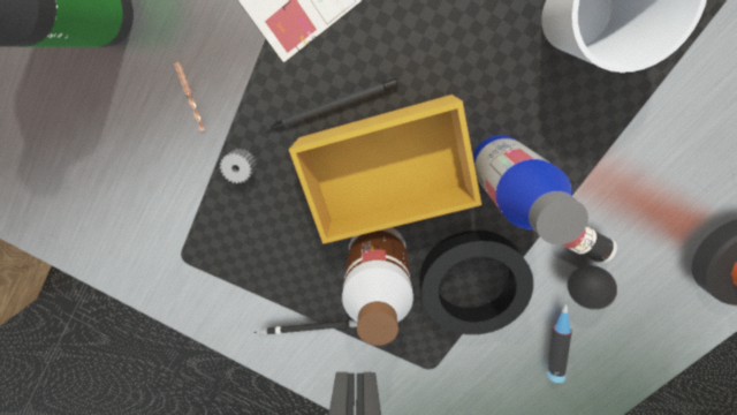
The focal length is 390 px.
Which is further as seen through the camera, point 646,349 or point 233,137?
point 646,349

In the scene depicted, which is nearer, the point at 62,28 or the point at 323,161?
the point at 62,28

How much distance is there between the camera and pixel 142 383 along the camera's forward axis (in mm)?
1727

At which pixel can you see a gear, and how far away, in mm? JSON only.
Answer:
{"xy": [238, 165], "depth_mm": 344}

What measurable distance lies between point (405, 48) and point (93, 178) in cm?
31.6

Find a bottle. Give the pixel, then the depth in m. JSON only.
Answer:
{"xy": [378, 285], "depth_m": 0.297}

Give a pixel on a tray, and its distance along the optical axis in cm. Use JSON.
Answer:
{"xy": [388, 170], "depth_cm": 35.8}

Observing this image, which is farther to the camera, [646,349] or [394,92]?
[646,349]

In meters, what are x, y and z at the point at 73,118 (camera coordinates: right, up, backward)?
(-0.267, 0.081, -0.351)

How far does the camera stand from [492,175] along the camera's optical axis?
0.294m

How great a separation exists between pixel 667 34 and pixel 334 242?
0.306 meters

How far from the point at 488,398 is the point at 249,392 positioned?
1.554 m

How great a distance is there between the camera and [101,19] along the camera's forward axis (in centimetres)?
28.4

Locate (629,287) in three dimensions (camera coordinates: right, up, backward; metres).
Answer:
(0.272, -0.084, -0.406)

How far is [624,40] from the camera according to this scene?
28.3 cm

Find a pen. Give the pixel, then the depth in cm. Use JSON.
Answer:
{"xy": [336, 104], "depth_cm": 33.2}

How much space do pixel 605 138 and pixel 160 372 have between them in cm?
192.6

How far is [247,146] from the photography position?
35.6 centimetres

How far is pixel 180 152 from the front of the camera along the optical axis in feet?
1.185

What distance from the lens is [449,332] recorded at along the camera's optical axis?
43.0 cm

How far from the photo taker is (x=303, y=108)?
0.342 metres
